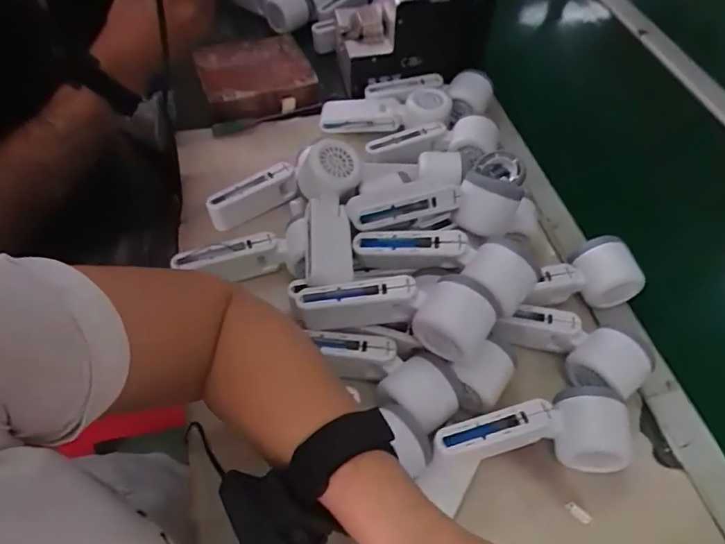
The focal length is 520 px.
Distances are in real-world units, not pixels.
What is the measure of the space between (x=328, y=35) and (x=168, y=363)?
19.78 inches

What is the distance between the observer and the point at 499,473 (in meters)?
0.425

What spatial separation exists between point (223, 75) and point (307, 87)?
101 mm

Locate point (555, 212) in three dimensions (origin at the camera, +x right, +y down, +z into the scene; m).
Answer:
(0.240, -0.074, 0.651)

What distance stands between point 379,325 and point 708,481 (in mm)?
302

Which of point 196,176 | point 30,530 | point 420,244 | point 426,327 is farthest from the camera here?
point 196,176

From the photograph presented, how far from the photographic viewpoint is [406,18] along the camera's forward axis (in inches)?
22.78

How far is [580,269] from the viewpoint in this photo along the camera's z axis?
1.668 ft

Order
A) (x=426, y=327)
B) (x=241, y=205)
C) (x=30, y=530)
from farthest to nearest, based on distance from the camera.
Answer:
(x=241, y=205), (x=426, y=327), (x=30, y=530)

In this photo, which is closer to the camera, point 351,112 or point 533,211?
point 533,211

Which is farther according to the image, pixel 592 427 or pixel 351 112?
pixel 351 112

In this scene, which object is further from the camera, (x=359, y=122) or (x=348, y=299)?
(x=359, y=122)

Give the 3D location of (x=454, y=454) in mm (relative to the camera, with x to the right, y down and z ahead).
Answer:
(70, 138, 397)

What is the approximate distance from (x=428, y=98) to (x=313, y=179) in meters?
0.217

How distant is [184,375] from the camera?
313mm

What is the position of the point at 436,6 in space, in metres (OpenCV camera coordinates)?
(0.079, -0.283, 0.559)

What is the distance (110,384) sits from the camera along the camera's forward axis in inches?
10.30

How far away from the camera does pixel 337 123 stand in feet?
2.122

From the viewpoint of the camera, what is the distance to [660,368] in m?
0.488

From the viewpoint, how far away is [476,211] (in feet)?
1.623

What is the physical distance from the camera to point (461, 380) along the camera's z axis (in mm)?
437

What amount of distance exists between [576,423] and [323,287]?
0.236 meters

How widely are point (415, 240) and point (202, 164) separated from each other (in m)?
0.282
